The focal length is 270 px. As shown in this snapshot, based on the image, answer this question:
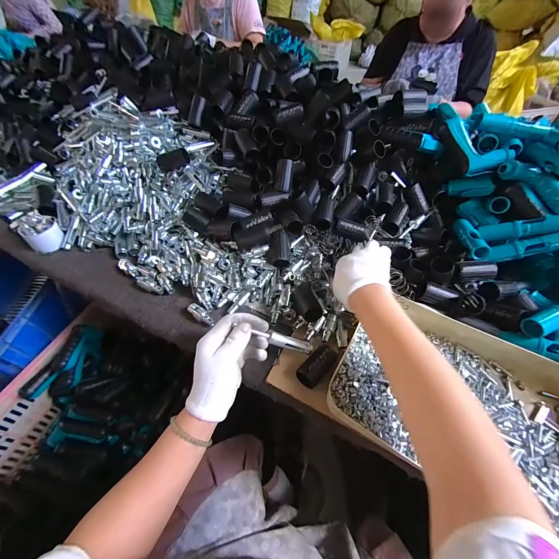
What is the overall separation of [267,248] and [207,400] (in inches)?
10.81

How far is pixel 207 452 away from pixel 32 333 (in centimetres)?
56.8

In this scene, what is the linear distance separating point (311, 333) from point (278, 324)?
6.4cm

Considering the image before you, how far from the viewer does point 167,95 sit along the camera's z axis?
0.661 metres

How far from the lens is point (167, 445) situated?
0.319m

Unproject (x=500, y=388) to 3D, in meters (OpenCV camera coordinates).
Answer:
(0.322, 0.158, 0.396)

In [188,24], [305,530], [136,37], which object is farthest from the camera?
[188,24]

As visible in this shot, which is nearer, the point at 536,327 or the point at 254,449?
the point at 536,327

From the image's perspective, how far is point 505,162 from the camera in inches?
19.42

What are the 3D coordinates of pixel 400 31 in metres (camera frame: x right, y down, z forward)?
(0.569, -1.170, 1.281)

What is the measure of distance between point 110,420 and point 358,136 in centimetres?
85.8

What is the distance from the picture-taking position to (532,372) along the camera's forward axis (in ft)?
1.325

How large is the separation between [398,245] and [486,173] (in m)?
0.225

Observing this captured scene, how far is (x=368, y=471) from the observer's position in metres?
0.741

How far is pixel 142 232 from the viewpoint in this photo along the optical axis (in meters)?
0.568

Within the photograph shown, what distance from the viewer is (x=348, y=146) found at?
0.559 m

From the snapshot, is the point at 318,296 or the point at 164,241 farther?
the point at 164,241

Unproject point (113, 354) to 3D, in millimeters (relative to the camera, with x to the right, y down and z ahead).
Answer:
(-420, 190, 686)

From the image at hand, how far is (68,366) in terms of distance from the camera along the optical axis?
0.633 m

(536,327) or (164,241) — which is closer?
(536,327)

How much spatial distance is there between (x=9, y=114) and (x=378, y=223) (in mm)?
1149

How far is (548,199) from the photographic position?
19.03 inches

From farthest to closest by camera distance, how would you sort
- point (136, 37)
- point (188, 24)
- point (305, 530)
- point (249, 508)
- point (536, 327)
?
point (188, 24)
point (136, 37)
point (305, 530)
point (249, 508)
point (536, 327)
